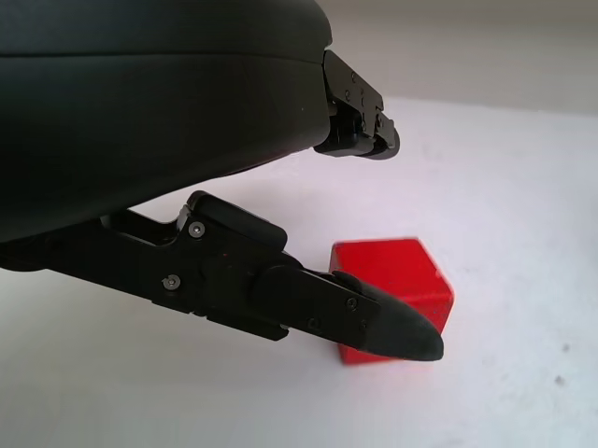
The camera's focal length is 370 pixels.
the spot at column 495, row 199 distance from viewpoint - 11 in
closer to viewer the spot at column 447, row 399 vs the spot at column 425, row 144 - The spot at column 447, row 399
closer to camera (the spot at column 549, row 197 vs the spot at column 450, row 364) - The spot at column 450, row 364
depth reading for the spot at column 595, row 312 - 9 in
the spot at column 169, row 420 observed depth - 7 in
